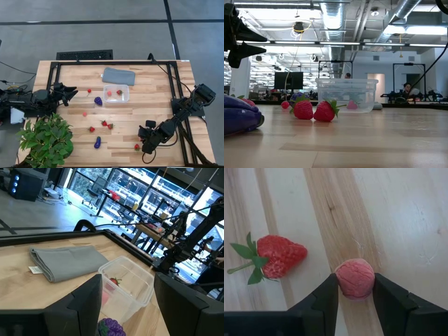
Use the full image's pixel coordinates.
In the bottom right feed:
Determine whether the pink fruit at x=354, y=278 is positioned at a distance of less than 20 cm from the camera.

Yes

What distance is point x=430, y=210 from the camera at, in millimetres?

Looks like 106 mm.

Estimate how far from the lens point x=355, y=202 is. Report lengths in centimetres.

That's 11.7 cm.

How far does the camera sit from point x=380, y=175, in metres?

Point x=380, y=175 sits about 0.114 m away.

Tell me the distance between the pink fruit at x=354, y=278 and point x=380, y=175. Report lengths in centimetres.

8.0 cm

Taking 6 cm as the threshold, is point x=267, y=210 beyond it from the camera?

Yes

